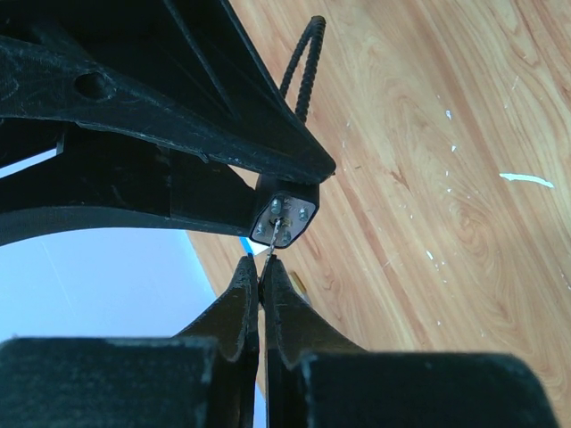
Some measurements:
* **depth of the surface at (394, 135) (cm):** 34.1
* **the surface at (157, 142) z distance from camera (cm):** 11.3
* **the surface at (384, 88) depth estimate (cm):** 33.2
* **the surface at (296, 75) range from camera (cm):** 40.3
* **distance from camera to the surface at (516, 346) (cm):** 32.1
* **distance from the surface at (300, 32) to the surface at (9, 45) (cm):** 34.1
* **more distant of the surface at (9, 45) / the surface at (300, 32):** surface at (300, 32)
